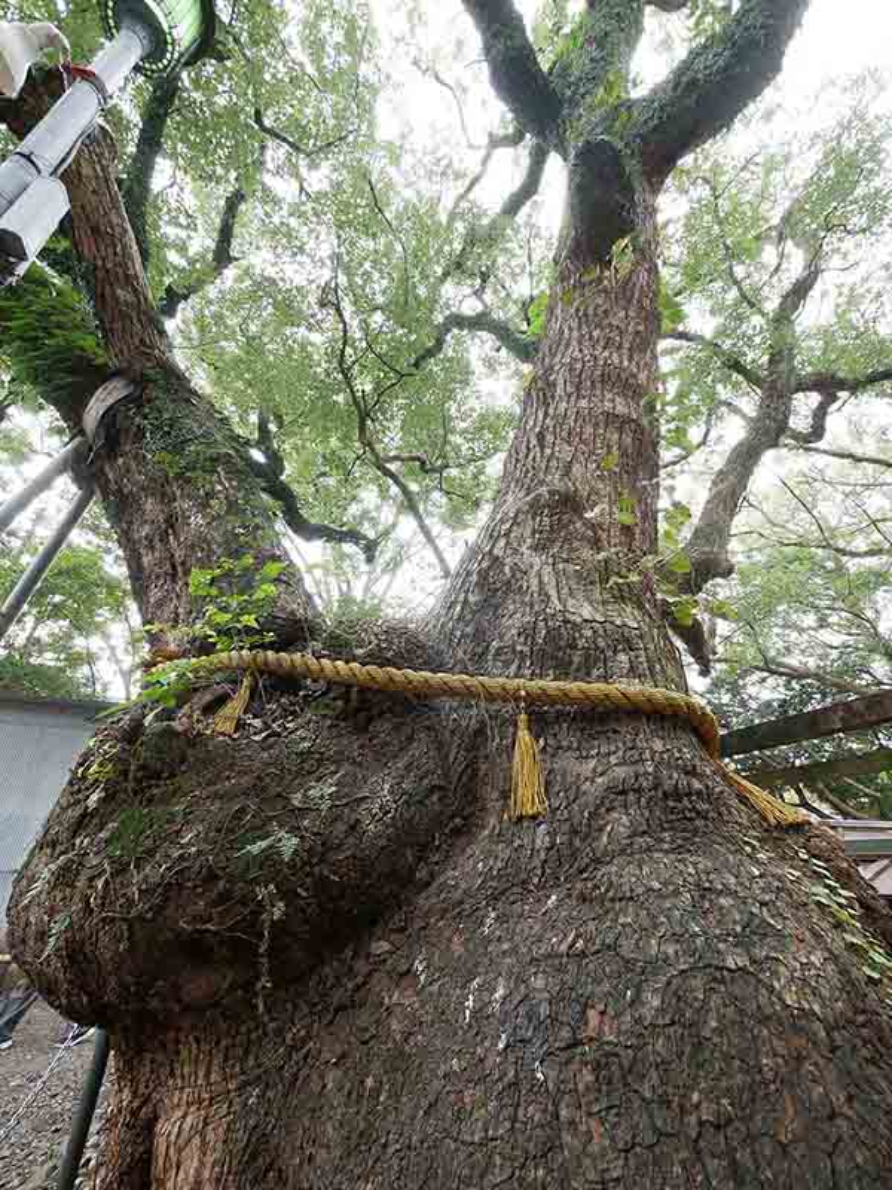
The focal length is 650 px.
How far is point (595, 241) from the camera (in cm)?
310.5
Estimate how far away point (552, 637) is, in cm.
209.4
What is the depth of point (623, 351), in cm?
293.6
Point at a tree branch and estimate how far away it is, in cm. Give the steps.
Pixel: (755, 435)
Opposite edges: (693, 592), (821, 241)
Size in the image = √((821 − 693)² + (592 − 241)²) = 374 px
True size ≈ 280.0 cm
Distance from the camera = focal length × true size ÷ size in the image = 650 × 280.0 ÷ 374 = 486.6 cm
